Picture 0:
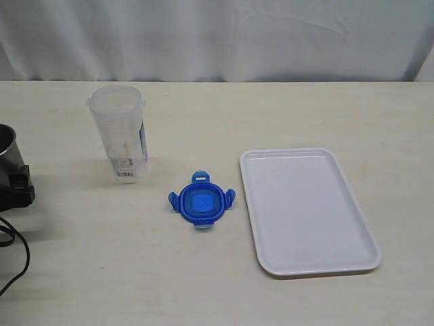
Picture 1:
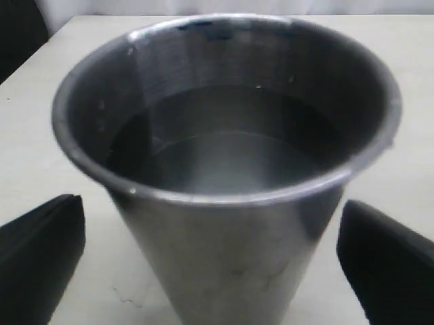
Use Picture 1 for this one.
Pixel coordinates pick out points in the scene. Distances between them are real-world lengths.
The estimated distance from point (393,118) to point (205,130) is 9 centimetres.
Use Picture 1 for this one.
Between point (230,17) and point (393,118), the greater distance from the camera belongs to point (230,17).
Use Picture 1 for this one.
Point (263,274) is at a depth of 9 centimetres.
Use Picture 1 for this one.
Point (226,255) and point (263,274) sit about 2 centimetres from each other.
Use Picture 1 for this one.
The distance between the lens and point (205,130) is 15 centimetres.
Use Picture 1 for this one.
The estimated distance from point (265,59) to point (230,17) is 2 centimetres.
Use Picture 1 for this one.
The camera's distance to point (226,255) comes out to 8 centimetres.
